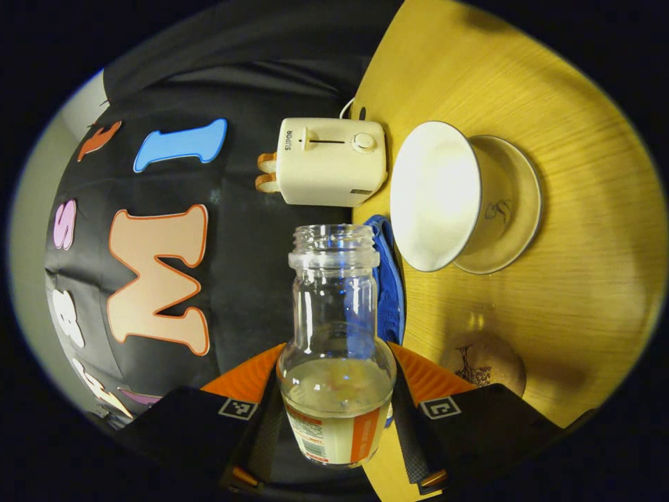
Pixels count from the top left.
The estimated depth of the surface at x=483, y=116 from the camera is 11.3 cm.
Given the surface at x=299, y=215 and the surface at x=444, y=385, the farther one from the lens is the surface at x=299, y=215.
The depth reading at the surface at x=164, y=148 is 38.3 cm.
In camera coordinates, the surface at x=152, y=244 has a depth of 35.7 cm.
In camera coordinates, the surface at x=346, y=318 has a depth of 8.4 cm.
